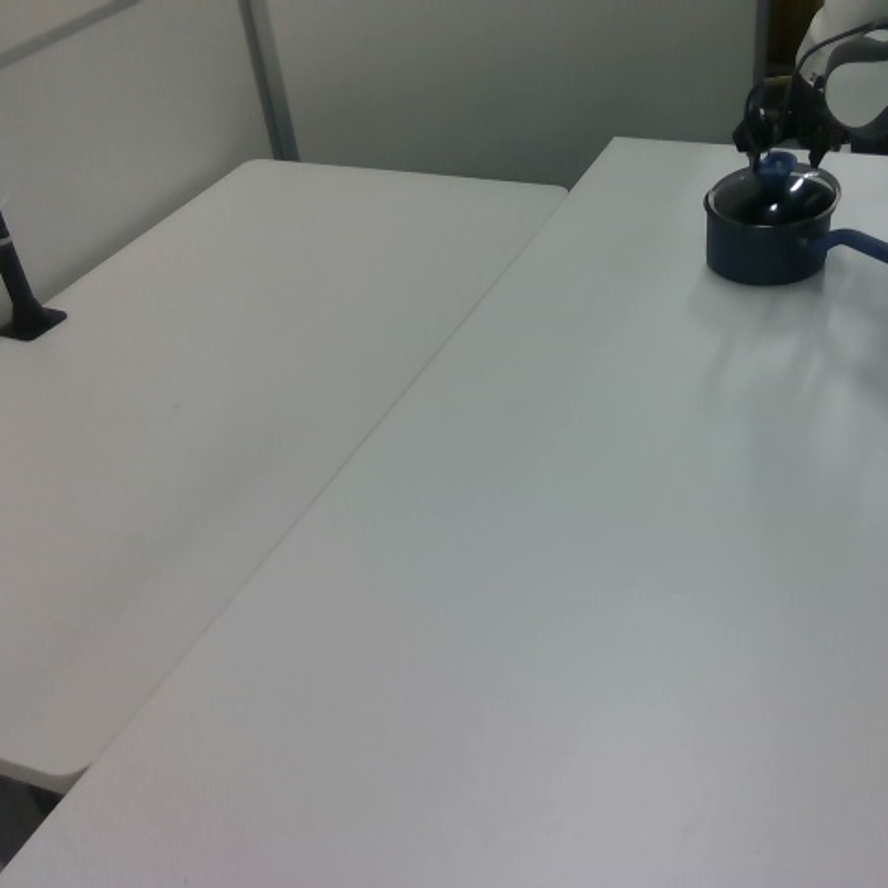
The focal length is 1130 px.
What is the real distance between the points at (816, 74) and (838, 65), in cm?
13.5
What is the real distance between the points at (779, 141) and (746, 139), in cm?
4.2
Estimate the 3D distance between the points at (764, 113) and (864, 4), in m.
0.203
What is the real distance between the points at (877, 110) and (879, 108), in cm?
0.3
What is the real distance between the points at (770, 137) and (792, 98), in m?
0.067
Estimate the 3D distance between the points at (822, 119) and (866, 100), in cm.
20.5
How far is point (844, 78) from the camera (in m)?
1.146
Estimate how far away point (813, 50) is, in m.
1.268
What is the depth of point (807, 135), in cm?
140.7
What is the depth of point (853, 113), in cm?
115.7
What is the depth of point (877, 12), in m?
1.187
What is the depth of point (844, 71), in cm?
114.5
